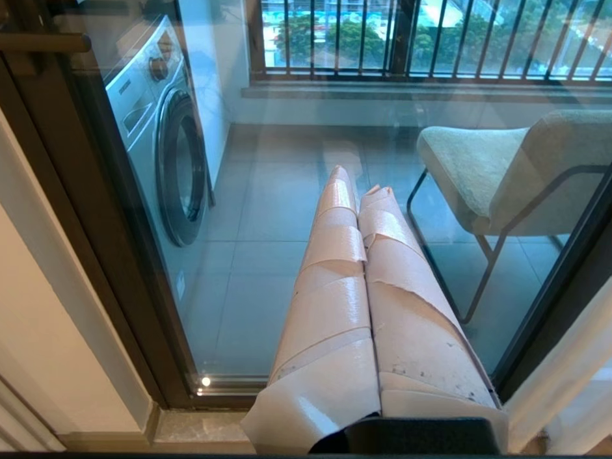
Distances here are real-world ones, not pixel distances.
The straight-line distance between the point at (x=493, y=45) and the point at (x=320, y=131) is 25.9 cm.
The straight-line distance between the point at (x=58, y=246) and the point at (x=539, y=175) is 78.5 cm.
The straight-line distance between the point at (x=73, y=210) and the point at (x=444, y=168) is 58.6 cm.
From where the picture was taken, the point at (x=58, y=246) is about 68.1 cm away.
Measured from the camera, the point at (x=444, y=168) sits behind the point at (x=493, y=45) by 13.1 cm.
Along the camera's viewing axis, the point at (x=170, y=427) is 112.1 cm out.
